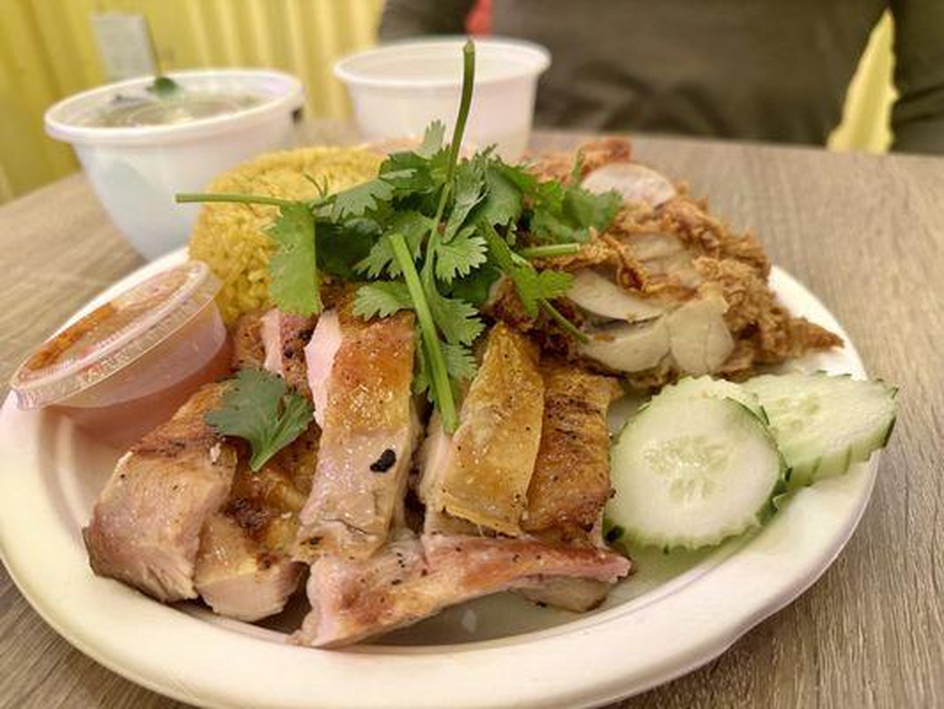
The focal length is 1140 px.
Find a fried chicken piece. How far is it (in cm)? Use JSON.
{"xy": [672, 280], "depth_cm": 35.0}
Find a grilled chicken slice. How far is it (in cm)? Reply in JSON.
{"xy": [433, 582], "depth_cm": 26.8}
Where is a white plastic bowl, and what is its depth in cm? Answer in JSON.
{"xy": [174, 149], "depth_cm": 41.7}
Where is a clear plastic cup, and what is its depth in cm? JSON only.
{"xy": [131, 357], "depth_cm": 32.5}
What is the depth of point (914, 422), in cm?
34.9
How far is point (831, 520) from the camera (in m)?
0.283
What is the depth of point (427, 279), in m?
0.311
